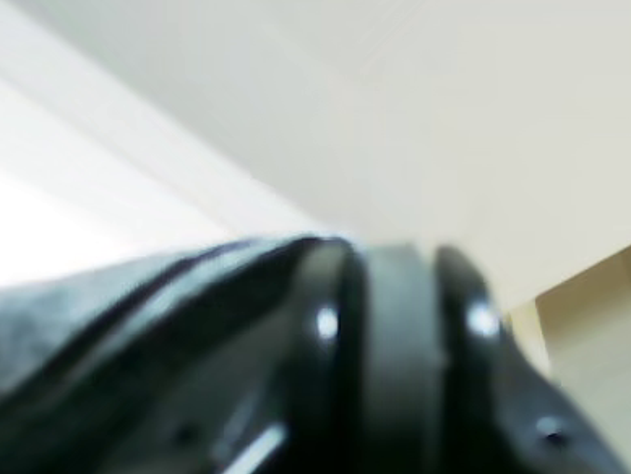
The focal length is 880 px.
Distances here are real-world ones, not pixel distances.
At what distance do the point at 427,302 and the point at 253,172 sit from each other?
20.78 inches

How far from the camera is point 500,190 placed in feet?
2.057

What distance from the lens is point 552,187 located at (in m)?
0.622

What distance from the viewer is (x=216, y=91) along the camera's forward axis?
1.913 ft

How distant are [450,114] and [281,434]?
513 mm

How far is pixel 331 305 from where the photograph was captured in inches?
4.17

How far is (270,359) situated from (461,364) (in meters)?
0.021

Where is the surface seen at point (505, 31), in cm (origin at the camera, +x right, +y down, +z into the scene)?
(11.4, -12.0, 54.0)

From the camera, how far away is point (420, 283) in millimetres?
111

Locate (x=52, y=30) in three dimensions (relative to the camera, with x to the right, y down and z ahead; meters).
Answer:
(-0.155, -0.120, 0.557)

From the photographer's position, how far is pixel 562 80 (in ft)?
1.841

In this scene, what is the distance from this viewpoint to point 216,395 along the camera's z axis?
91 millimetres

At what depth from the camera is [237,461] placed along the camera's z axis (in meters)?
0.082

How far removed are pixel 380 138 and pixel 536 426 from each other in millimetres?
527

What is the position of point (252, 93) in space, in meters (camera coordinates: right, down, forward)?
(-0.039, -0.089, 0.581)

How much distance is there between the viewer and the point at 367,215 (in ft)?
2.138
